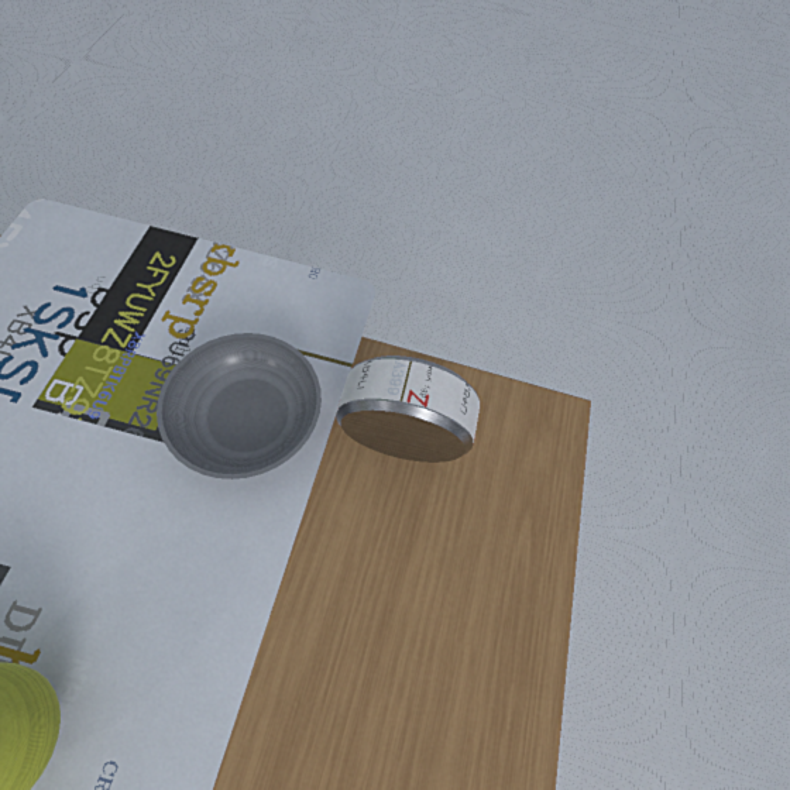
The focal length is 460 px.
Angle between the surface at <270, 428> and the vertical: 90°
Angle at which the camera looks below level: 65°
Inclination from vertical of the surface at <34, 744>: 13°
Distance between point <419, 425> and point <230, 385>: 150 millimeters
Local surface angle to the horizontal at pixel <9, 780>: 65°
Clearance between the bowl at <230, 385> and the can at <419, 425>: 15 millimeters
